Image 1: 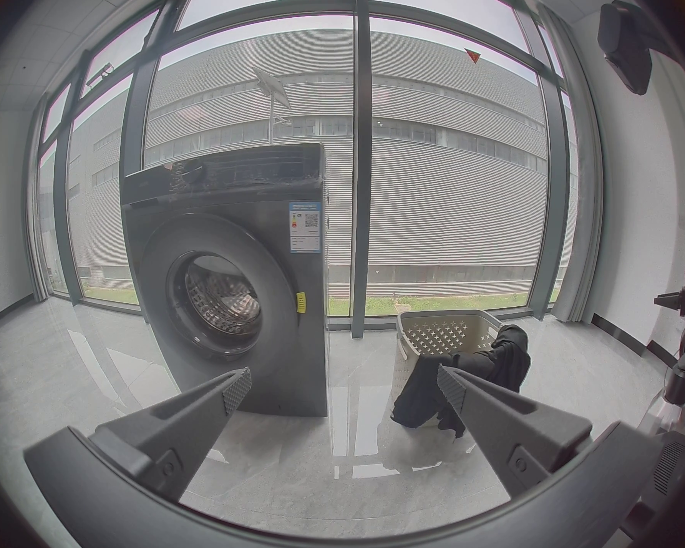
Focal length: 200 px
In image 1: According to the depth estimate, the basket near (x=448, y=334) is 71.7 centimetres from the camera.
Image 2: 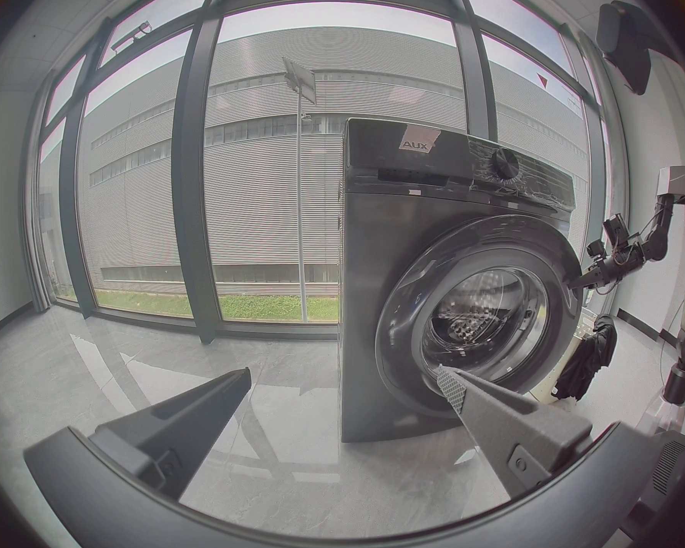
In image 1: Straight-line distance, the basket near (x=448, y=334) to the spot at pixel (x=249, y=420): 82.1 centimetres.
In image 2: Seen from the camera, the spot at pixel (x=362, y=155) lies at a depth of 27.0 centimetres.
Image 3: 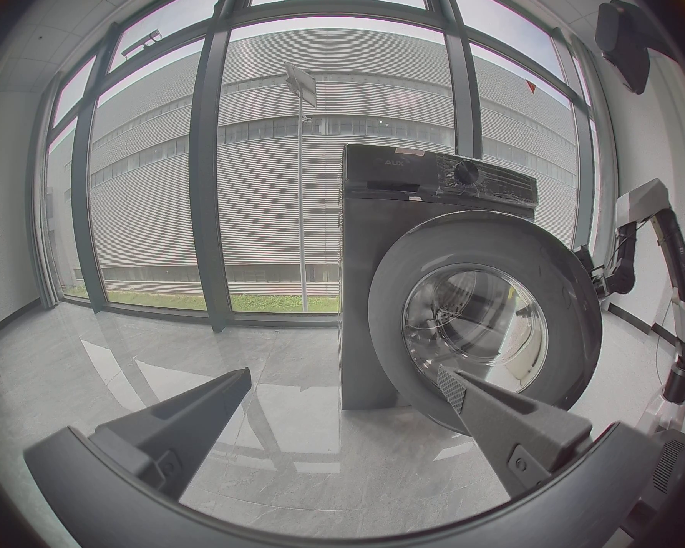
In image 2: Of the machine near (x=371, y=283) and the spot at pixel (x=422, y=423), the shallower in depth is the machine near (x=371, y=283).
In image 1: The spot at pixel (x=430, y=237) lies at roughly 110.1 centimetres from the camera.
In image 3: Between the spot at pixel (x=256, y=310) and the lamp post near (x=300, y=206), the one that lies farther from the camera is the spot at pixel (x=256, y=310).
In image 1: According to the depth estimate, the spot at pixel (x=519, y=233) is 111.4 centimetres from the camera.
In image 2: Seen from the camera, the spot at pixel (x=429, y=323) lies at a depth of 37.3 centimetres.
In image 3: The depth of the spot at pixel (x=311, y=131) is 92.2 centimetres.
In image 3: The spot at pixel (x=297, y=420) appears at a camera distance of 60.8 centimetres.
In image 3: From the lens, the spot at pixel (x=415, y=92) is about 85.6 centimetres away.
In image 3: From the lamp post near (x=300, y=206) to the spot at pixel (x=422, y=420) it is 112.8 centimetres.
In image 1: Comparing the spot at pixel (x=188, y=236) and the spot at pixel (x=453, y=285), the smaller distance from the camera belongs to the spot at pixel (x=188, y=236).
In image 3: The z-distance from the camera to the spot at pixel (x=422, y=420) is 59.8 centimetres.
